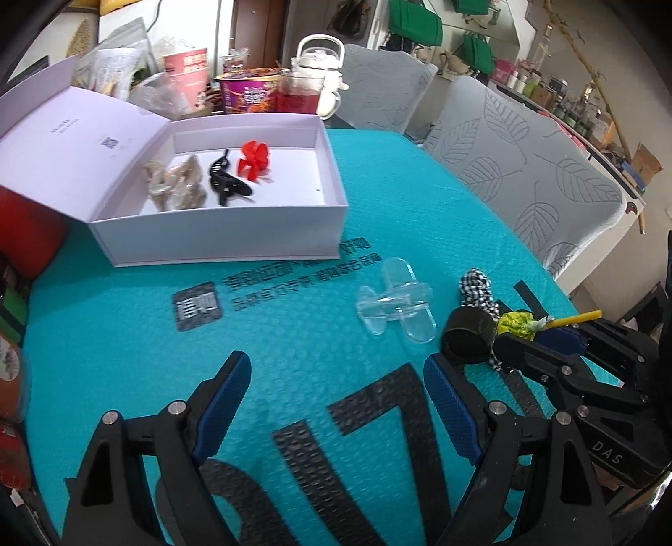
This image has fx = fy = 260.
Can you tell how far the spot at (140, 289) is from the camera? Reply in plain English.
0.176 metres, roughly.
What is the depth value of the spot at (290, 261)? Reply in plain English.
Around 0.220 metres.
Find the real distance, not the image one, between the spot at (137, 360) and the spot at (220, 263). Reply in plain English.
Around 0.108 metres.
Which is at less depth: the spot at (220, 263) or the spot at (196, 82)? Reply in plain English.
Closer: the spot at (220, 263)
